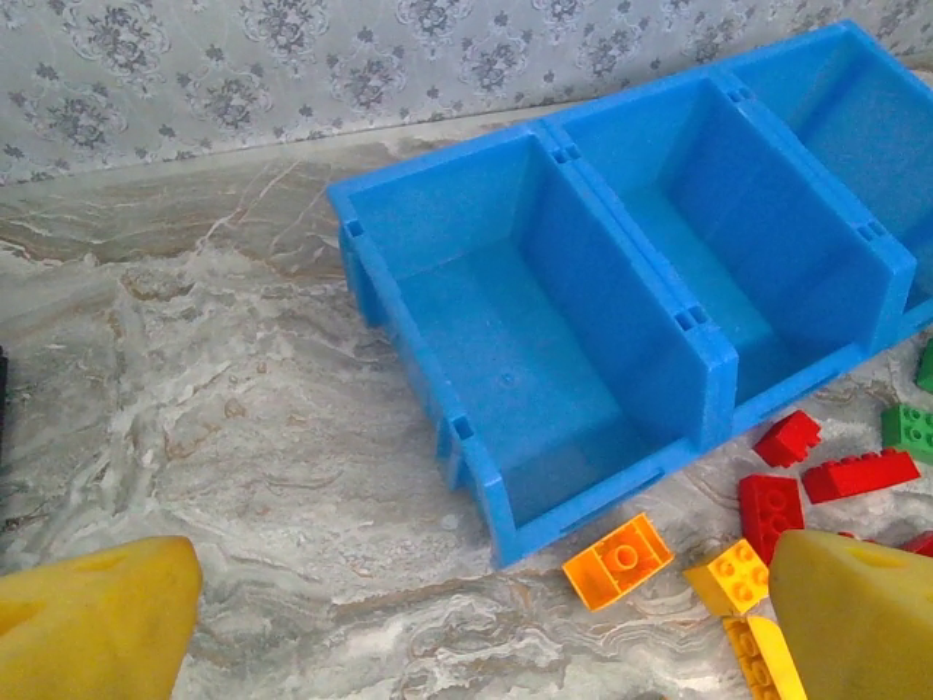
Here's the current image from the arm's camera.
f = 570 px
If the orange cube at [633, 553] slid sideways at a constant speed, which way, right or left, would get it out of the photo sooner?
right
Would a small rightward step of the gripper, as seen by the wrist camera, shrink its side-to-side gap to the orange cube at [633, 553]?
yes
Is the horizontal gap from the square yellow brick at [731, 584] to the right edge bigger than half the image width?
no
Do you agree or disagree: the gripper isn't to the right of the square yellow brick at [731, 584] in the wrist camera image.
agree
